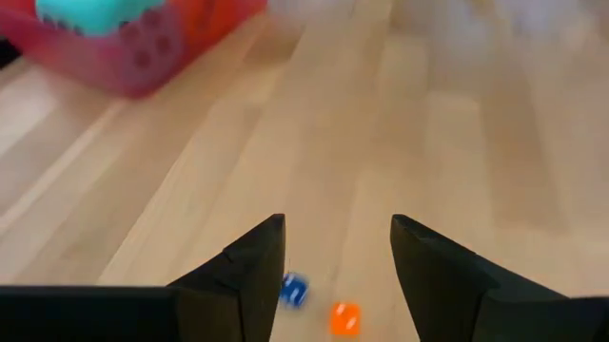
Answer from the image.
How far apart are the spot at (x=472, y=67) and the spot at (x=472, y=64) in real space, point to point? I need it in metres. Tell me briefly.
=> 0.008 m
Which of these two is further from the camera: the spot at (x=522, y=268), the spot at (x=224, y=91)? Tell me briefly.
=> The farther one is the spot at (x=224, y=91).
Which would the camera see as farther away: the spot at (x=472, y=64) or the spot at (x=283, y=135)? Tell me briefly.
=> The spot at (x=472, y=64) is the farther one.
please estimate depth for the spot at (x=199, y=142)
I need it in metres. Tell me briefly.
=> The camera is 0.266 m from the spot at (x=199, y=142).
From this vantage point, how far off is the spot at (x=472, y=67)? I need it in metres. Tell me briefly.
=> I'd estimate 0.340 m.
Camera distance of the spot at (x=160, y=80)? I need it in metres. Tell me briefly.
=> The spot at (x=160, y=80) sits about 0.309 m away.
